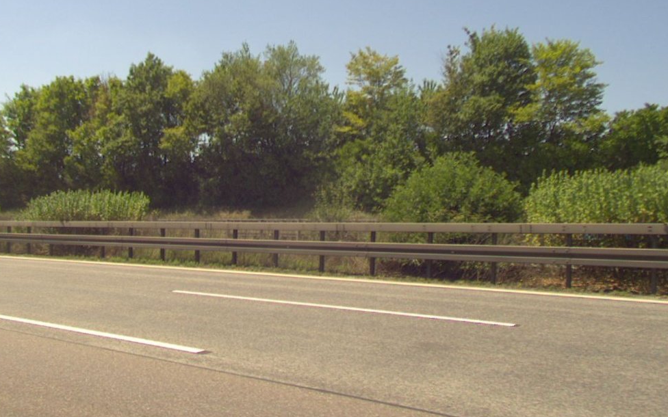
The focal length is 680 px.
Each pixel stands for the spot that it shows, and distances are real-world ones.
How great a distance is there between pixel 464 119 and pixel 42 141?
39720mm

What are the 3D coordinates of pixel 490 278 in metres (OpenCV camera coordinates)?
(3.18, 1.42, 14.97)

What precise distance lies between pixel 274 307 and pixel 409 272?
5.35 metres

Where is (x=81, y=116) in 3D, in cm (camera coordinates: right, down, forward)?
(-2471, -884, 6412)

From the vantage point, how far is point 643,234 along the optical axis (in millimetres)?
12584

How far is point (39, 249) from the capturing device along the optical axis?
78.8ft

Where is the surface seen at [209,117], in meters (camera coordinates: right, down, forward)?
(-9.06, -6.47, 48.76)

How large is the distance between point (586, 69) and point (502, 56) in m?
4.16

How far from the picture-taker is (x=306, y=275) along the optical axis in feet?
51.3

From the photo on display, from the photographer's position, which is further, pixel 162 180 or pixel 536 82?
pixel 162 180

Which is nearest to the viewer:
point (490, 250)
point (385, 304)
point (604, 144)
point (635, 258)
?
point (385, 304)

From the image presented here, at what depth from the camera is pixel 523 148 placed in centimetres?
3879

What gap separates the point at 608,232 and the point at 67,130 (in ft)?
185

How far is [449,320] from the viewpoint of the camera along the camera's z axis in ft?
30.3

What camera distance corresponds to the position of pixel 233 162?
159 ft

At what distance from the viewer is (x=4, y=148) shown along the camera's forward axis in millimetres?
63468

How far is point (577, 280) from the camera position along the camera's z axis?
14007mm

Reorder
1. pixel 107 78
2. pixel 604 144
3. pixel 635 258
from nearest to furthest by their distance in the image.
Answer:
1. pixel 635 258
2. pixel 604 144
3. pixel 107 78

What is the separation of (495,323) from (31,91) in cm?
6888

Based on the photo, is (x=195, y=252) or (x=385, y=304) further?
(x=195, y=252)

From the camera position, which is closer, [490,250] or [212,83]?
[490,250]

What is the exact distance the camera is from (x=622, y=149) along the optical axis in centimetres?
3556

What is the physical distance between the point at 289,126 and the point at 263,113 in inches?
90.4
